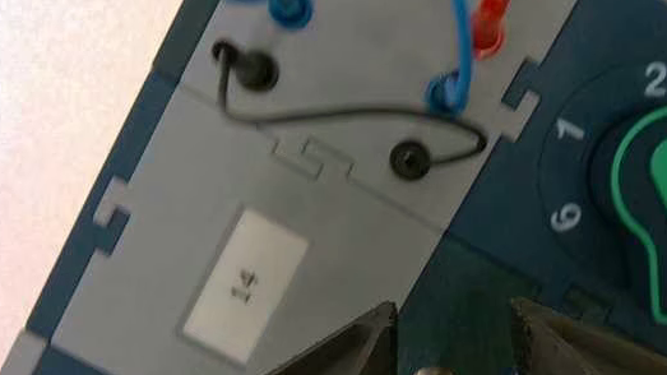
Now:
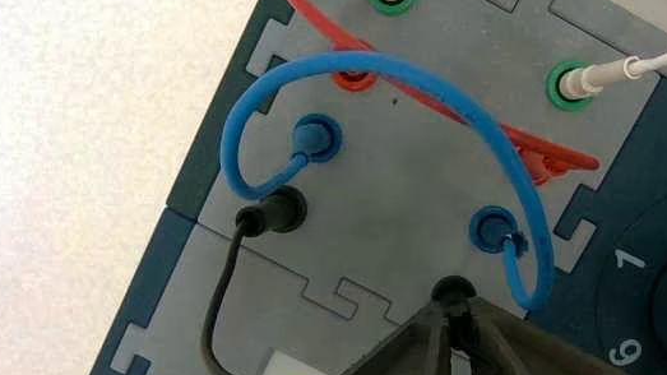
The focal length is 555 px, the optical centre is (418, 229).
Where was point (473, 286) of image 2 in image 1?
[427, 146]
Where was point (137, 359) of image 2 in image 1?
[117, 212]
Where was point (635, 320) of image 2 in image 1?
[575, 187]
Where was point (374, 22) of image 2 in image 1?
out of view
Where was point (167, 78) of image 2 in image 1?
out of view
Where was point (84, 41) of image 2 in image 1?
out of view
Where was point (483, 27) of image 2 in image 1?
out of view
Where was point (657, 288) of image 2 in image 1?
[594, 157]
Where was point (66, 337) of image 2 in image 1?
[52, 241]
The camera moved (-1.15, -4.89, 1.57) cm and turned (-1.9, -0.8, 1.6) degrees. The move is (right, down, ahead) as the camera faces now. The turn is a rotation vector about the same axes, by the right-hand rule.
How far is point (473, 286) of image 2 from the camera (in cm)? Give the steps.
In image 1: (427, 146)
Lens distortion: small
Corrected for the turn = (427, 146) rotated by (1.9, 0.8, -1.6) degrees = (432, 127)
Disparity in y = 127 - 286 = -159 px
Pixels from centre = 127 - 229 = -102 px
Depth = (focal length * move down - pixels from centre * move ahead) / disparity = (555 * (-4.89) - (-102) * 1.57) / (-159) = (-2713.95 - (-160.14)) / (-159) = -2553.81 / (-159) = 16.1 cm
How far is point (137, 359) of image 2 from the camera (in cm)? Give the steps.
In image 1: (117, 212)
Lens distortion: small
Corrected for the turn = (117, 212) rotated by (1.9, 0.8, -1.6) degrees = (126, 202)
Disparity in y = 202 - 359 = -157 px
Pixels from centre = 202 - 229 = -27 px
Depth = (focal length * move down - pixels from centre * move ahead) / disparity = (555 * (-4.89) - (-27) * 1.57) / (-157) = (-2713.95 - (-42.39)) / (-157) = -2671.56 / (-157) = 17.0 cm
